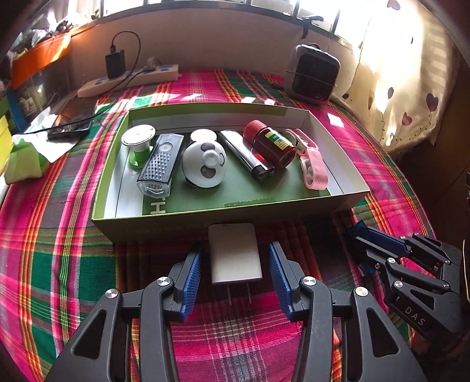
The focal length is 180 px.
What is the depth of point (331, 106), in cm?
38.5
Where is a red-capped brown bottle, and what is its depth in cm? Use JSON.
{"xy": [271, 144], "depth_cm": 17.1}
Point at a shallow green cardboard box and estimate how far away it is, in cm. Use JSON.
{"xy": [337, 197], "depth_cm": 13.5}
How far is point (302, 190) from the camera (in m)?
0.179
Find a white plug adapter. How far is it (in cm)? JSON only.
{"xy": [235, 257], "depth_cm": 11.1}
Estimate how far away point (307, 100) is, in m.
0.343
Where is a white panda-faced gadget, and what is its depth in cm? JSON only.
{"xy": [204, 164], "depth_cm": 15.1}
